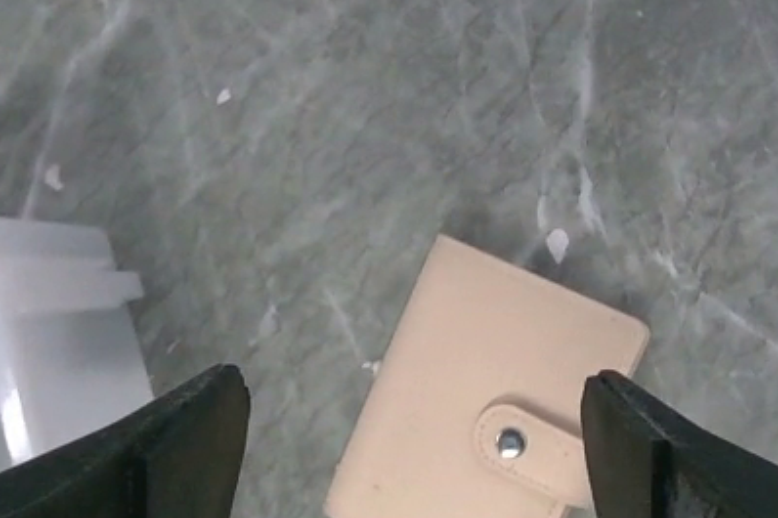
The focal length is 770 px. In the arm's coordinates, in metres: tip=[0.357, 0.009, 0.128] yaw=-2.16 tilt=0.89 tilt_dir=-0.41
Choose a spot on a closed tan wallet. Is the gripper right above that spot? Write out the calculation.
Closed tan wallet: pixel (468, 395)
Spot straight below the gripper: (499, 340)
Error right in the picture ≈ -0.011 m
Error up in the picture ≈ -0.018 m
Picture right, in the arm's axes = (cos(yaw), sin(yaw)) = (cos(-2.16), sin(-2.16)) = (-0.556, -0.831)
Picture up, in the arm's axes = (-sin(yaw), cos(yaw)) = (0.831, -0.556)
Move = error right × picture right + error up × picture up = -0.011 × (-0.556, -0.831) + (-0.018) × (0.831, -0.556) = (-0.009, 0.019) m
Goal = tip + move = (0.357, 0.009) + (-0.009, 0.019) = (0.348, 0.028) m
Length of the move = √((-0.009)² + 0.019²) = 0.021 m
Lined up (within 0.02 m)? 0.021 ≥ 0.02, so no
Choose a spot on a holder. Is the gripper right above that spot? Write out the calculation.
Holder: pixel (47, 358)
Spot straight below the gripper: (499, 340)
Error right in the picture ≈ -0.130 m
Error up in the picture ≈ -0.005 m
Picture right, in the arm's axes = (cos(yaw), sin(yaw)) = (cos(-2.16), sin(-2.16)) = (-0.556, -0.831)
Picture up, in the arm's axes = (-sin(yaw), cos(yaw)) = (0.831, -0.556)
Move = error right × picture right + error up × picture up = -0.130 × (-0.556, -0.831) + (-0.005) × (0.831, -0.556) = (0.068, 0.111) m
Goal = tip + move = (0.357, 0.009) + (0.068, 0.111) = (0.425, 0.120) m
Length of the move = √(0.068² + 0.111²) = 0.130 m
Lined up (within 0.02 m)? 0.130 ≥ 0.02, so no
